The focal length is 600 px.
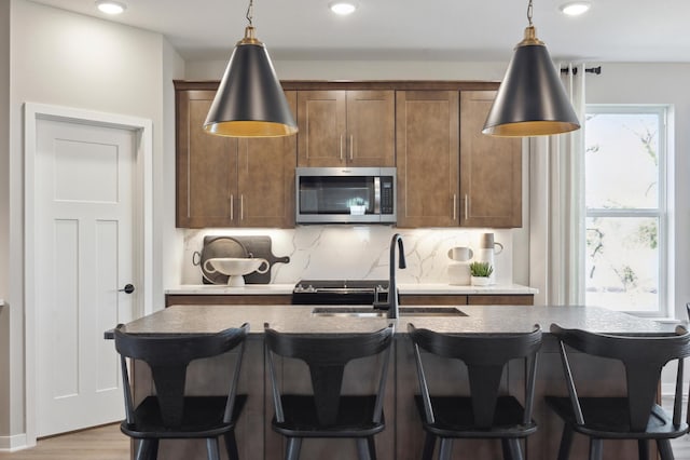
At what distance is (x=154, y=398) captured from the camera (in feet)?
7.66

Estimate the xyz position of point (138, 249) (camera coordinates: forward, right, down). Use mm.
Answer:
(4137, -1425, 138)

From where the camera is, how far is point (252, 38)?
245 cm

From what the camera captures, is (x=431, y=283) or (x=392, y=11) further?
(x=431, y=283)

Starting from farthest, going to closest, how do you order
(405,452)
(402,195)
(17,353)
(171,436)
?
(402,195) > (17,353) > (405,452) > (171,436)

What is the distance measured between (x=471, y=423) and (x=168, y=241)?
2.95 meters

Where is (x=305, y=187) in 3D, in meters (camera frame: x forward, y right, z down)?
(4.49, -0.29, -0.32)

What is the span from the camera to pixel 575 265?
4.68 m

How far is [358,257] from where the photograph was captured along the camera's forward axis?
4859 mm

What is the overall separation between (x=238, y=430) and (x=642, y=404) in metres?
1.50

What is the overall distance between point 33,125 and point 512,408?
3134 mm

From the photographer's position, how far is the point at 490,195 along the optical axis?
453 centimetres

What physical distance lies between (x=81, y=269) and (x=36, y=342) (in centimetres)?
53

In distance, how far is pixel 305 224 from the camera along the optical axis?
4500 mm

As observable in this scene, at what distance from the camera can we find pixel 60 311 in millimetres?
3805

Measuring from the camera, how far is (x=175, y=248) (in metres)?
4.56

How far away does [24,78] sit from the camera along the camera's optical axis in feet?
11.8

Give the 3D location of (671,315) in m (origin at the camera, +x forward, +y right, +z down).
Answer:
(4.86, 2.64, 0.69)

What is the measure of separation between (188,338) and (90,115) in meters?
2.43

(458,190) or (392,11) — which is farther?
(458,190)

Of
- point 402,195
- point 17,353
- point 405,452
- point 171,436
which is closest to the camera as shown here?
point 171,436

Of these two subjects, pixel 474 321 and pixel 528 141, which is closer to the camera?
pixel 474 321

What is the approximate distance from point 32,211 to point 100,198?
469 millimetres
